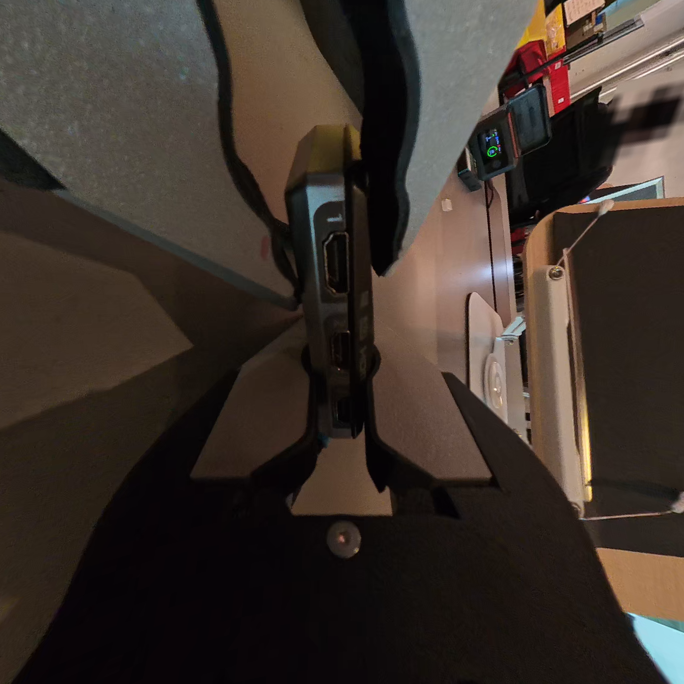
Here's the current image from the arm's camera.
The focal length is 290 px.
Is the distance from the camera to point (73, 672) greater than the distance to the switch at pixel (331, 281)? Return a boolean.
False
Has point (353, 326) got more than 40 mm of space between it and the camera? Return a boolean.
True
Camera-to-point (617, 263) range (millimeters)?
254 mm
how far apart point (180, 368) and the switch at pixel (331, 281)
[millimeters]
70 mm
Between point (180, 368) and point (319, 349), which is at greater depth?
Point (180, 368)
